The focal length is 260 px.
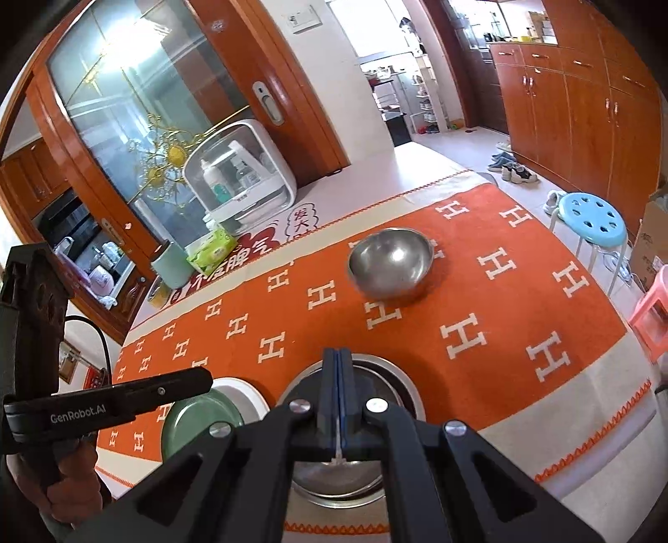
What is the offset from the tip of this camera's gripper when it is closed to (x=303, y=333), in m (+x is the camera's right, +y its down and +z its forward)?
(-0.047, 0.030, 0.233)

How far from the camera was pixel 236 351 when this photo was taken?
39.6 cm

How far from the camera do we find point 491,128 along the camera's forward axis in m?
2.17

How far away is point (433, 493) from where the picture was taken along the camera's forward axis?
1.63 inches

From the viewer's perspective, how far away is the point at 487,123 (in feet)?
7.13

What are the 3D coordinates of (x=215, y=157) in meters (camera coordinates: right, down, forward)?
(-0.335, -0.365, 0.590)

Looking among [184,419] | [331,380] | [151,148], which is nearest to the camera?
[331,380]

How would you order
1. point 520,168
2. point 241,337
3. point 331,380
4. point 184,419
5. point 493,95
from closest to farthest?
point 331,380 < point 184,419 < point 241,337 < point 520,168 < point 493,95

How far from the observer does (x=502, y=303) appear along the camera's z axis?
0.26m

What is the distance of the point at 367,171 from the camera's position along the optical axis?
0.65 m

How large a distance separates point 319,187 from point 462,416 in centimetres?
67.8

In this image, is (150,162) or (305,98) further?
(150,162)

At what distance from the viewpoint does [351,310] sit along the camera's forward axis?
353 millimetres

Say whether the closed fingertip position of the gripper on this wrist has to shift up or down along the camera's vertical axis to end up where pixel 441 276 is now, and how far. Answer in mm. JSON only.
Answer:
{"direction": "up", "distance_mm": 52}

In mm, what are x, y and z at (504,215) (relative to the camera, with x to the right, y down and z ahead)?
(278, -118, 338)

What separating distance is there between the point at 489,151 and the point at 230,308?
2568 mm

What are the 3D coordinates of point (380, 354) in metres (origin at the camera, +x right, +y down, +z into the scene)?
(0.054, 0.079, 0.290)

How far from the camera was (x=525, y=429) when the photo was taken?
0.527 feet

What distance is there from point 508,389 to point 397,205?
391 mm

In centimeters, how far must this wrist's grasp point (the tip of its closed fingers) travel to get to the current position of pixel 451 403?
16.5

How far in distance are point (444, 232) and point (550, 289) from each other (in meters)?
0.19

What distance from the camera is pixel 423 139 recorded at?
2.57m

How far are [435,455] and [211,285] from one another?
0.63 metres

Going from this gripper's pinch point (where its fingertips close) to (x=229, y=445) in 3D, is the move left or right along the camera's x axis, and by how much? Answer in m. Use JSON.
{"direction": "left", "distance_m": 0.032}

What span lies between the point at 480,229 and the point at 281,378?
36.8 cm

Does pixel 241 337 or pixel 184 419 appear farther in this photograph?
pixel 241 337
